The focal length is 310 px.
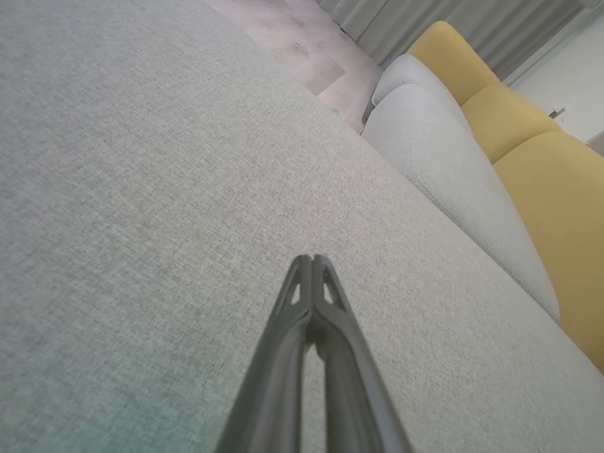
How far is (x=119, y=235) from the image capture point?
0.406ft

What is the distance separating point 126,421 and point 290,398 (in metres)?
0.070

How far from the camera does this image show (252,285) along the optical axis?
0.146 m

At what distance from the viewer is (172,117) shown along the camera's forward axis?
181mm

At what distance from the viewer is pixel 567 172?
1.084 metres

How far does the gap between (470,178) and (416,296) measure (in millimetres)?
636

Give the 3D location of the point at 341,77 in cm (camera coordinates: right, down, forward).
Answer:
(26.0, -97.6, 203.8)

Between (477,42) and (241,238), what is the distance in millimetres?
3816

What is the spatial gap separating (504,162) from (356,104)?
34.30 inches

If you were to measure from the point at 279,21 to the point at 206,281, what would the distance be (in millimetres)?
2137

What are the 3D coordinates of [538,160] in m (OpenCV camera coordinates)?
(0.998, -0.282, 1.266)

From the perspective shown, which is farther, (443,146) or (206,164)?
(443,146)

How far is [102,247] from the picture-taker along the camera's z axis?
0.387 ft

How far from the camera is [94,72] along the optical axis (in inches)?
6.62

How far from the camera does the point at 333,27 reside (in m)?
2.917

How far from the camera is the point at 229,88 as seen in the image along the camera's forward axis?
0.241 meters

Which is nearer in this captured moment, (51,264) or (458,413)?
(51,264)

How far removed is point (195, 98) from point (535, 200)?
51.01 inches

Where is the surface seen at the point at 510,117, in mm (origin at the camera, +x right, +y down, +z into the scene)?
(1171, -615, 1700)

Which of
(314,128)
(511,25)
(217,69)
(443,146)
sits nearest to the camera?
(217,69)

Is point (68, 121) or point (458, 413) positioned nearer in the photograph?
point (68, 121)

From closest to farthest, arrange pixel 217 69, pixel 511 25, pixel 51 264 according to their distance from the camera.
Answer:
1. pixel 51 264
2. pixel 217 69
3. pixel 511 25

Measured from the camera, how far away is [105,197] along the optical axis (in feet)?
0.424
